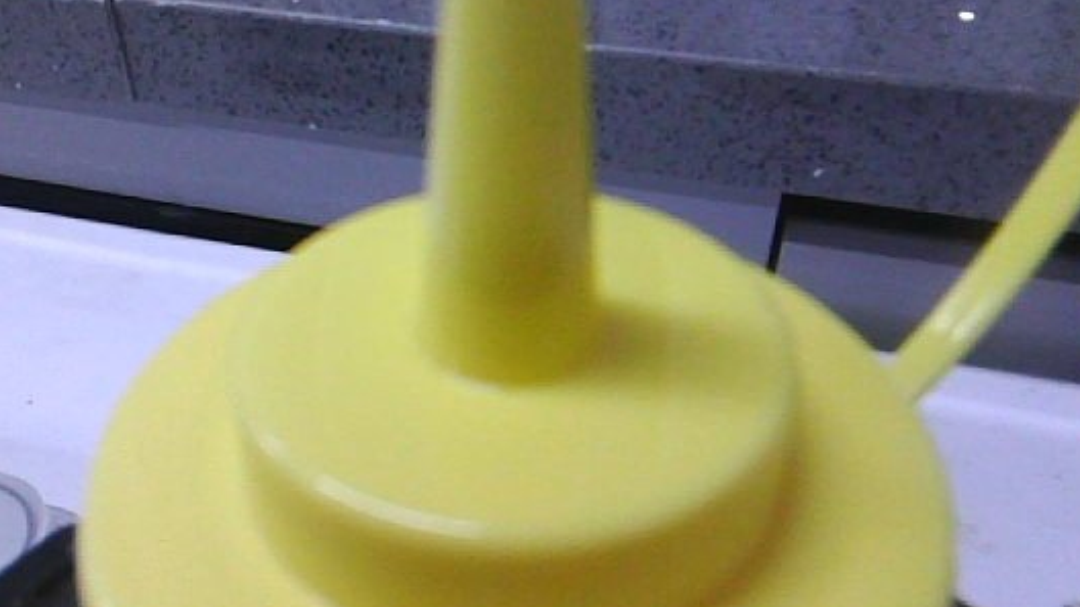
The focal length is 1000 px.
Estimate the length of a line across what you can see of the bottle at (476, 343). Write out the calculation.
Actual size ~ 5.5 cm
Edge pixels: (168, 343), (864, 343)
Apparent size = 864 - 168 = 696 px
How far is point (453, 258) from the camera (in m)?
0.061
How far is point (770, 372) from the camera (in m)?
0.063
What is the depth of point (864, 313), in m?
0.335
